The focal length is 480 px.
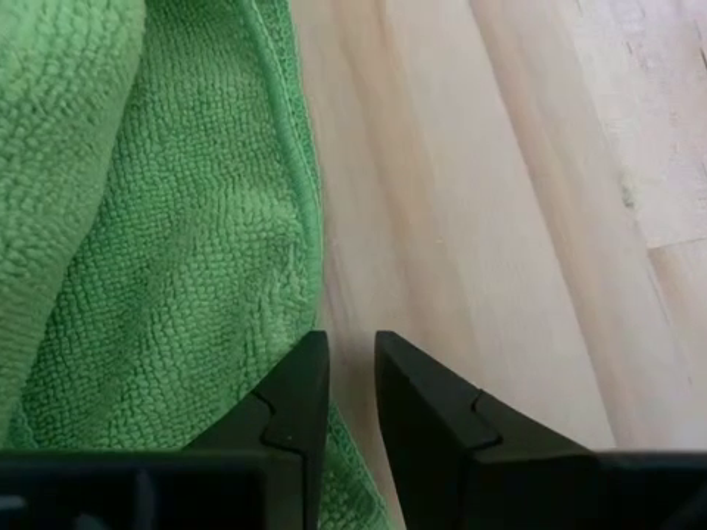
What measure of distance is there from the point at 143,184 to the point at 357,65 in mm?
66

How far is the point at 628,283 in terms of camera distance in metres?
0.119

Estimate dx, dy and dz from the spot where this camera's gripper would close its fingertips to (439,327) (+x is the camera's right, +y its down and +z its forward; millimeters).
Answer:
(19, -4, 5)

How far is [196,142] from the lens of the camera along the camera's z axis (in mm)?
111

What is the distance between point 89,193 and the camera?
3.40 inches

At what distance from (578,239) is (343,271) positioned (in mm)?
58

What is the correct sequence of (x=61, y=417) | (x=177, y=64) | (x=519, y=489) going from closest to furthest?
(x=519, y=489)
(x=61, y=417)
(x=177, y=64)

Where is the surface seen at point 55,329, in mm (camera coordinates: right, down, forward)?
(-62, 13, 93)

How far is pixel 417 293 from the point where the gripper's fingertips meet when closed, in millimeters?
20

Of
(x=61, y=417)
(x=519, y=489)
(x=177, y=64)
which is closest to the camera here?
(x=519, y=489)

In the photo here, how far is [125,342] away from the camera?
96 millimetres

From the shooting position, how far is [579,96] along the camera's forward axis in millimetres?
131

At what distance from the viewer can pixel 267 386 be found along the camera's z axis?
0.248 feet

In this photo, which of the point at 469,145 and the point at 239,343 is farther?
the point at 469,145

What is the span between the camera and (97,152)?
0.285ft

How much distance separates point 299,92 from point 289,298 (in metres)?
0.053

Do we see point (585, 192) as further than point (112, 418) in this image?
Yes

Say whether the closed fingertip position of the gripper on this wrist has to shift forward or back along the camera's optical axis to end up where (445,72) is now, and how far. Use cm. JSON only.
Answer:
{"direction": "forward", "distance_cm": 2.1}

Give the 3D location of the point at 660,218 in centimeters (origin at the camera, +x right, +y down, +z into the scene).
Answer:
(7.5, -1.1, 12.3)

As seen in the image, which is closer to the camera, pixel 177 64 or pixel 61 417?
pixel 61 417

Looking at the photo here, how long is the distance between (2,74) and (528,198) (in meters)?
0.113

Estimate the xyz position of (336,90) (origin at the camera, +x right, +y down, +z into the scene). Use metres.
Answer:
(-0.005, -0.047, 0.128)

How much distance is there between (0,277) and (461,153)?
104 millimetres

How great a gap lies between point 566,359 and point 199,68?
111 mm

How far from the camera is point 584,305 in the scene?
4.63 inches

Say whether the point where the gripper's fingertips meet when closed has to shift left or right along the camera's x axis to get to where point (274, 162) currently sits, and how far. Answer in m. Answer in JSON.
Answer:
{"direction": "left", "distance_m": 0.020}

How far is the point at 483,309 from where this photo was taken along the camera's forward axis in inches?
4.57
